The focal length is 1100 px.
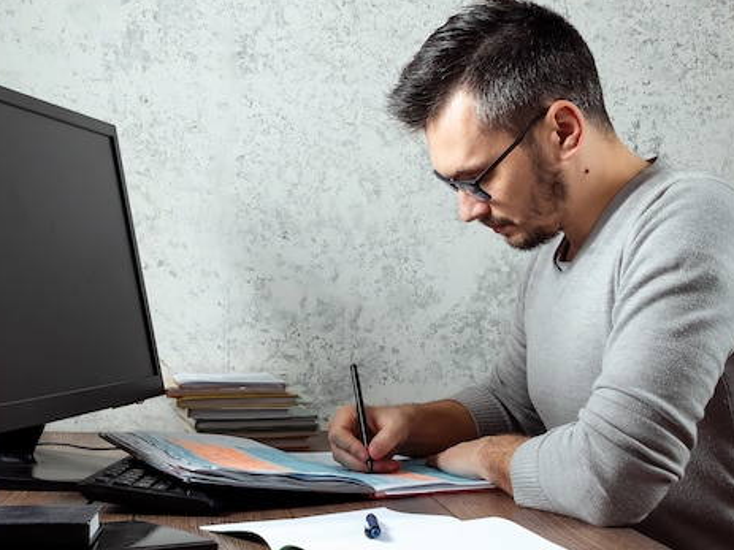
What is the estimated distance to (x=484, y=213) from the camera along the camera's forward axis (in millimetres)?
1846

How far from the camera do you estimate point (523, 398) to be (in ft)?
7.02

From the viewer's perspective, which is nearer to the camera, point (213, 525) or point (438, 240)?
point (213, 525)

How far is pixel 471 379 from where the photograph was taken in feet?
8.35

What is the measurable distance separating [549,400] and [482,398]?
24 cm

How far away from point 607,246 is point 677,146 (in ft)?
3.08

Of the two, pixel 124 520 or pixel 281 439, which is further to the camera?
pixel 281 439

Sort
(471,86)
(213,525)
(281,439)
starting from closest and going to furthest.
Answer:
(213,525)
(471,86)
(281,439)

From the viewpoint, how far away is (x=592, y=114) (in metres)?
1.82

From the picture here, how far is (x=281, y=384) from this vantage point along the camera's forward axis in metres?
2.24

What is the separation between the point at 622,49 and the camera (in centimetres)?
258

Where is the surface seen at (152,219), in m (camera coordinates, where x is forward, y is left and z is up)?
(2.39, 0.47, 0.12)

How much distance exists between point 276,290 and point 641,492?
119 cm

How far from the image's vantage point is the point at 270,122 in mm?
2432

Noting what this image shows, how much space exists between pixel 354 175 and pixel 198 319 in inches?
18.6

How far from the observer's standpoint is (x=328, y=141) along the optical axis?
96.9 inches

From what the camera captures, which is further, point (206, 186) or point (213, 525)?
point (206, 186)

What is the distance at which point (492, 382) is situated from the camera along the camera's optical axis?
7.17ft

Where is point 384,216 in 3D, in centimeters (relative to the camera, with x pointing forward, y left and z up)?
(249, -4, 13)

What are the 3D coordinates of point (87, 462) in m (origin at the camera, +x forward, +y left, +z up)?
(1.74, 0.45, -0.30)

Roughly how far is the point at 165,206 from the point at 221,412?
19.8 inches

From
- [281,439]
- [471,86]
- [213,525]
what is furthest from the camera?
[281,439]

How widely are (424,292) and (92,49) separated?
91 centimetres
